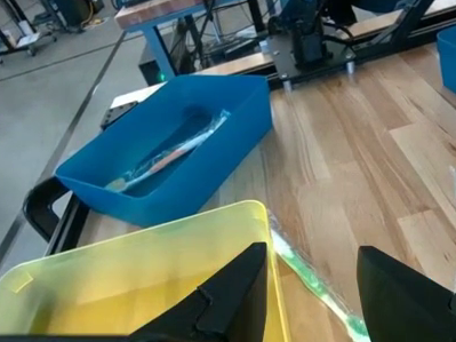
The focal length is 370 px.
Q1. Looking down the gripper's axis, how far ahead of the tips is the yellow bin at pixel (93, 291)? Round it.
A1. About 9 in.

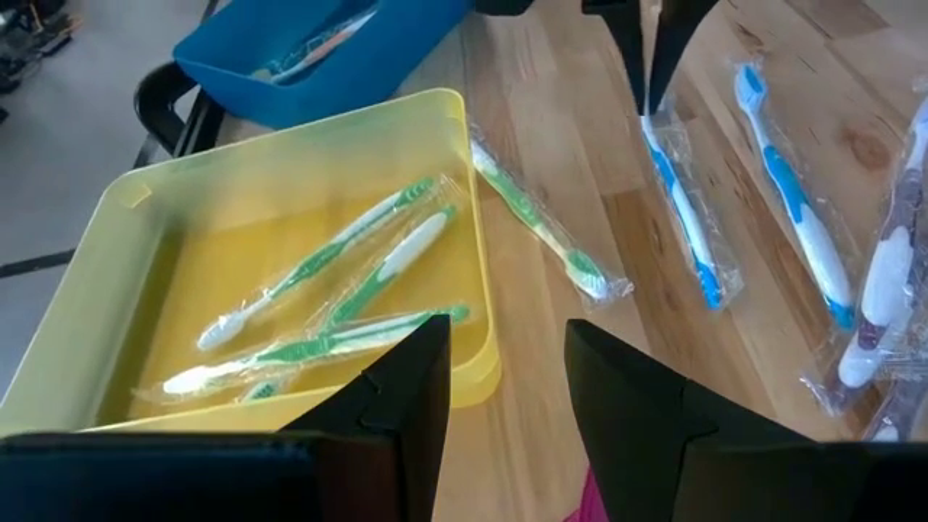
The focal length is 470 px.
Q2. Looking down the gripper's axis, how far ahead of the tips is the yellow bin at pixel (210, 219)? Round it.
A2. About 10 in.

